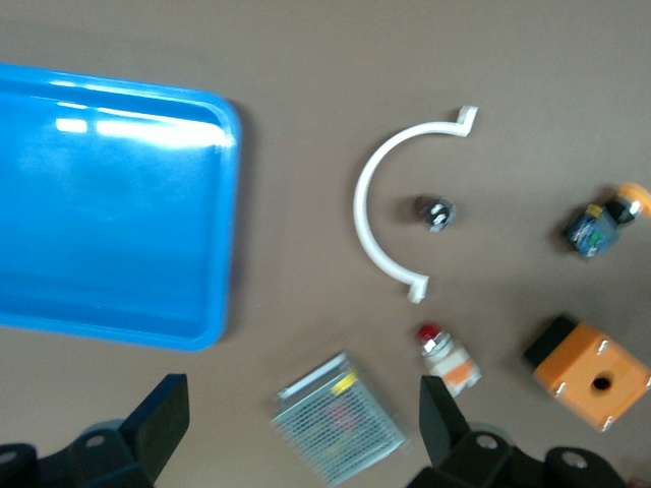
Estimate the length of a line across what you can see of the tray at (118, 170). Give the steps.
Physical size: about 26.3 cm
Edge pixels: (102, 338), (121, 81)
Apparent size = sqrt((121 - 102)^2 + (338 - 81)^2) = 258 px
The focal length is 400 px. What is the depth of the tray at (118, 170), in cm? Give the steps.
Distance from the camera = focal length * physical size / apparent size = 400 * 26.3 / 258 = 40.8 cm
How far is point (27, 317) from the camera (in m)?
0.420
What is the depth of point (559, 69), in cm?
38.4
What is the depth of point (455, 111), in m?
0.394
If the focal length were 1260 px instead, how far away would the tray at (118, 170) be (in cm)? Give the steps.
Distance from the camera = focal length * physical size / apparent size = 1260 * 26.3 / 258 = 128.4 cm
